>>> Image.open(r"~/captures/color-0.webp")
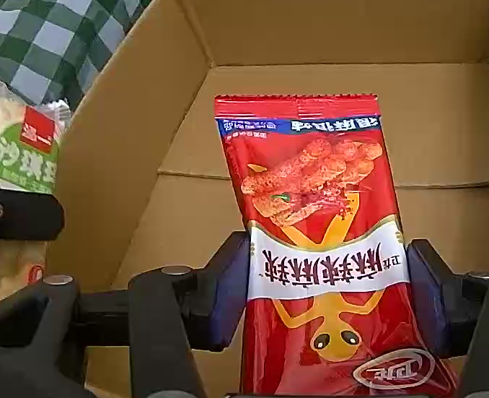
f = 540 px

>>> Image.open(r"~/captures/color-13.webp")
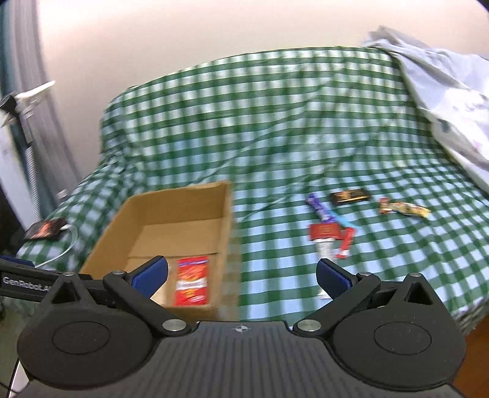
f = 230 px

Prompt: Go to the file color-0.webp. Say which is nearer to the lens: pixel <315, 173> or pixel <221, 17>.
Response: Pixel <315, 173>.

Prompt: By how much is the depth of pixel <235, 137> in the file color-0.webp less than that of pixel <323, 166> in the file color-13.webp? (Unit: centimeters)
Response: 51.1 cm.

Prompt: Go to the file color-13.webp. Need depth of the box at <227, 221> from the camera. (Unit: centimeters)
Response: 42.5 cm.

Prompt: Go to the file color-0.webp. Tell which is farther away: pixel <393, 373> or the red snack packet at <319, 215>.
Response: The red snack packet at <319, 215>.

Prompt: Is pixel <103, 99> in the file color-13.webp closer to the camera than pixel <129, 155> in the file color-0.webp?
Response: No.

